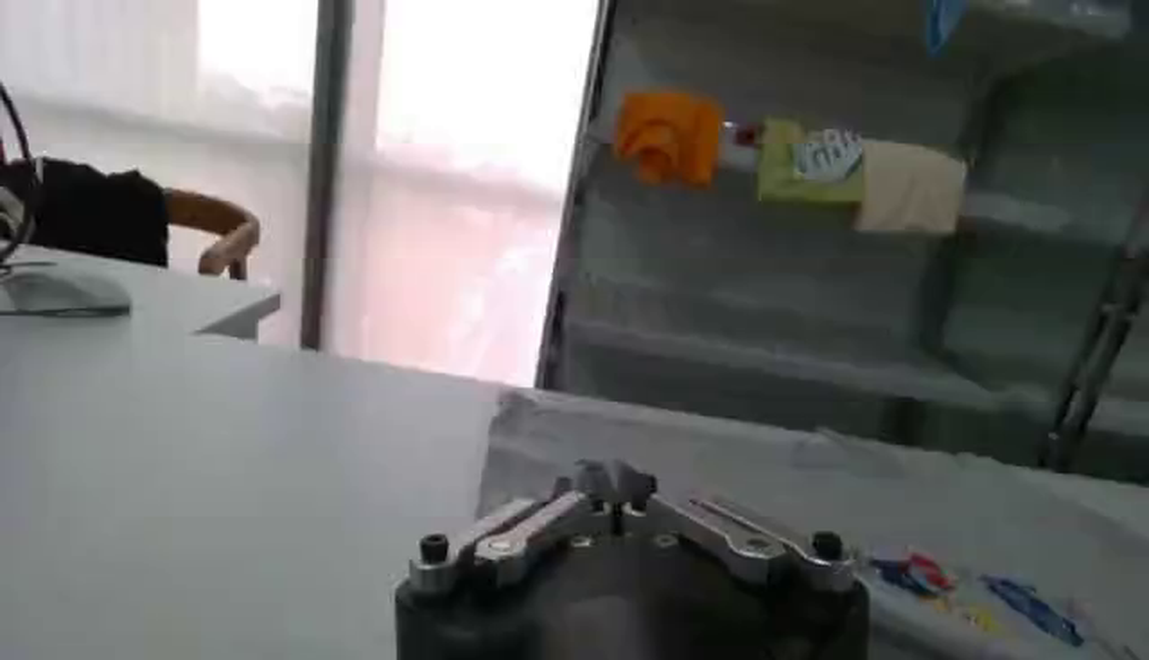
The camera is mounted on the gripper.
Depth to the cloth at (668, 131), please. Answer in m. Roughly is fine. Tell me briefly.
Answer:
The cloth at (668, 131) lies at roughly 1.02 metres from the camera.
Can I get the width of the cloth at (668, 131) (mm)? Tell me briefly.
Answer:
The span of the cloth at (668, 131) from edge to edge is 183 millimetres.
